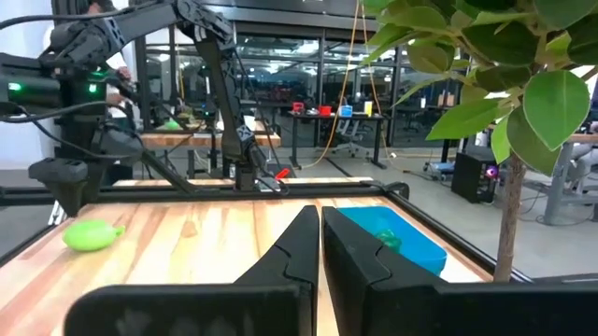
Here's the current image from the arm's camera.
Where along the depth axis is the spot at (231, 238), counting from the camera? 21.7 inches
The spot at (39, 218) and the spot at (366, 97): which one is nearer to the camera? the spot at (39, 218)
The spot at (177, 188) and the spot at (342, 64): which one is nearer to the camera? the spot at (177, 188)
Estimate the distance between the camera and the spot at (273, 46). 182.4 inches
